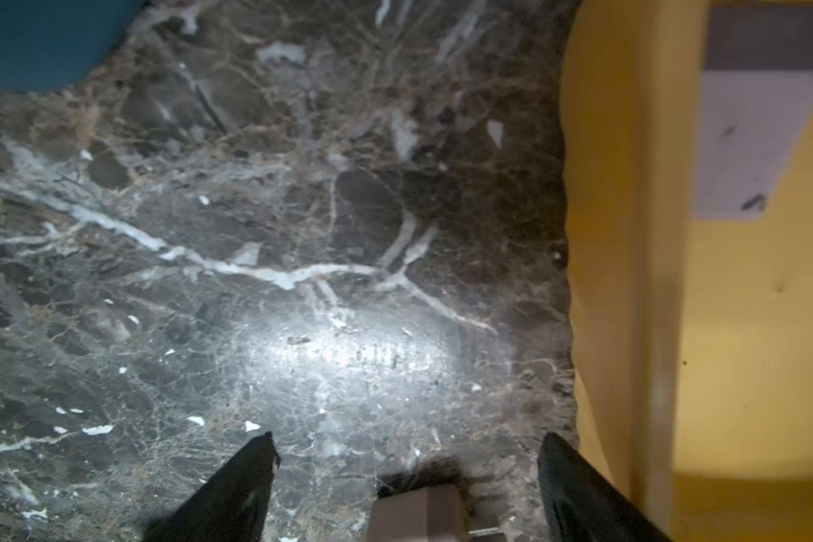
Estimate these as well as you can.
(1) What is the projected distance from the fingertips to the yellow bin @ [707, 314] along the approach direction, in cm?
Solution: Approx. 3.7 centimeters.
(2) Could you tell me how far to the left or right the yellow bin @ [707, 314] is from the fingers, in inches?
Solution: 4.6 inches right.
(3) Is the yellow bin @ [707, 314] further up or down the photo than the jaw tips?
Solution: Up.
